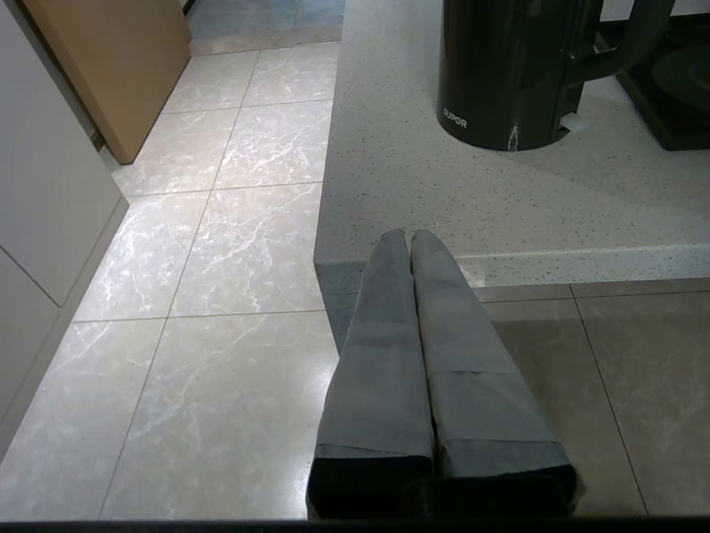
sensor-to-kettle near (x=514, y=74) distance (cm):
40.2
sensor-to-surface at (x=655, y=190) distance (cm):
40.4
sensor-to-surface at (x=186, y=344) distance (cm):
142.2
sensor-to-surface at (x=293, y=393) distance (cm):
127.5
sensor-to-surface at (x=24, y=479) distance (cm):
120.5
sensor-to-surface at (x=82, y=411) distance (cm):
130.4
